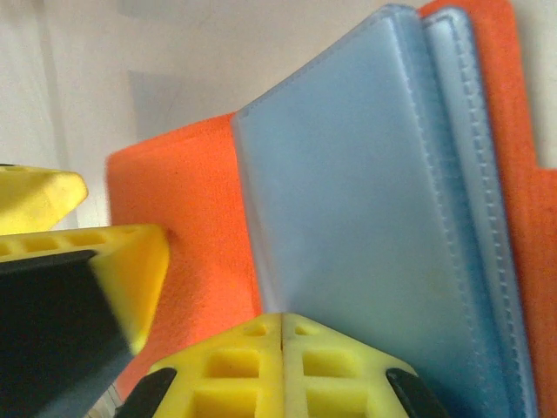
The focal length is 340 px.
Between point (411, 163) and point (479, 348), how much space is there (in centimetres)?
3.4

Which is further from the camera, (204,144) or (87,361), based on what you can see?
(204,144)

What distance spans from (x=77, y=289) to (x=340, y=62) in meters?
0.081

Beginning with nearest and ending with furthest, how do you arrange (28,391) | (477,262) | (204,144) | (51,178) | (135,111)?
(477,262) < (28,391) < (204,144) < (51,178) < (135,111)

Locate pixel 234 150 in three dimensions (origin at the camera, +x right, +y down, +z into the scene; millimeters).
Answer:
(-13, -18, 107)

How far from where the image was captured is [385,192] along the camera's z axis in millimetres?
66

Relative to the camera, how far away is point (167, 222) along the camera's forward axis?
12.9cm

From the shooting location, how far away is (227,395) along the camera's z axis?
0.195 feet

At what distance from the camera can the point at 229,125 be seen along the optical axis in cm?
10.7

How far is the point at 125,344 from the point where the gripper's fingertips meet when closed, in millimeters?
45

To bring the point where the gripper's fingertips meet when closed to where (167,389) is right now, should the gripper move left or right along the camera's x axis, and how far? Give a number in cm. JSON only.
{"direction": "left", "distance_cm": 2.0}

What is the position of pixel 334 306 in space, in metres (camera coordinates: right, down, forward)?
(0.014, 0.024, 0.083)

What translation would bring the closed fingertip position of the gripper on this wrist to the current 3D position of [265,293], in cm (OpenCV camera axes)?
(-0.5, -0.8, 1.0)

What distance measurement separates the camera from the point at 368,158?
2.66 inches

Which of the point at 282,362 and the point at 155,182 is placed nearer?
the point at 282,362

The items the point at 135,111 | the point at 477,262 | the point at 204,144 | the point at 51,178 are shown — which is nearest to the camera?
the point at 477,262

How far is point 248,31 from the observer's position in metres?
0.109

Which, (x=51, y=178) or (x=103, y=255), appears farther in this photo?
(x=51, y=178)

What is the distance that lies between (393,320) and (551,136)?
4.3 centimetres

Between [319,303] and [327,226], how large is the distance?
21 millimetres

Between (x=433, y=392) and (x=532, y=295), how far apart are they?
2.7 cm

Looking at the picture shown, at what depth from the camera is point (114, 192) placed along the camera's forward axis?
0.145 metres

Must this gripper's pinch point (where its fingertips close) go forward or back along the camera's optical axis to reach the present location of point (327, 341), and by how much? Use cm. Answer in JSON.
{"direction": "back", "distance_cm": 1.9}

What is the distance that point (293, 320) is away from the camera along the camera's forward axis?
0.283 feet

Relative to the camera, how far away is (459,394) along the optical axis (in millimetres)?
62

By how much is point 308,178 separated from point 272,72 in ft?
0.131

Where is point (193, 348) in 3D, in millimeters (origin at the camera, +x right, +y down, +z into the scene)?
(-18, 30, 72)
